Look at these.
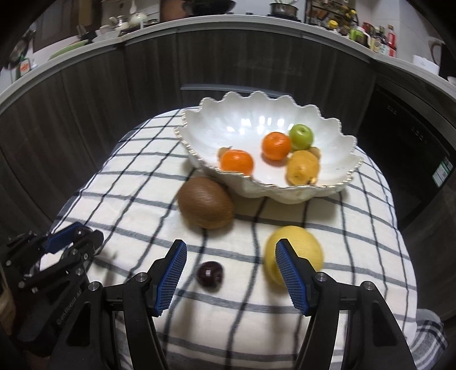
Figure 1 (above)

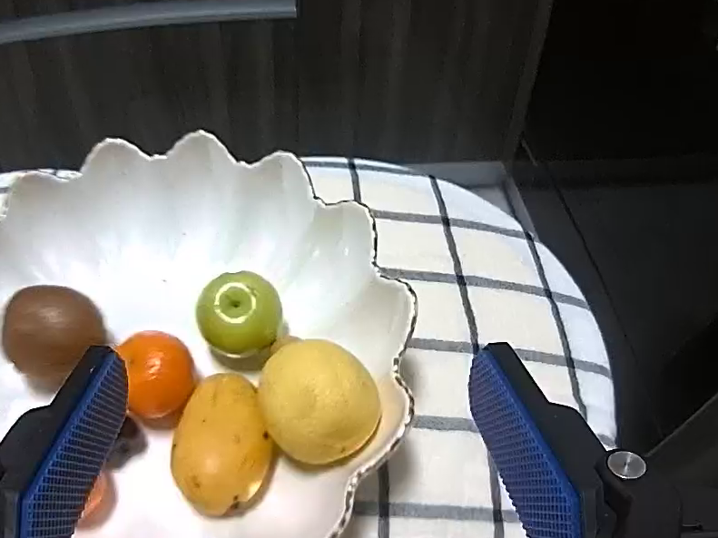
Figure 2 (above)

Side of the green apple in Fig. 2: left.
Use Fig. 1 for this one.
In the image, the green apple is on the right.
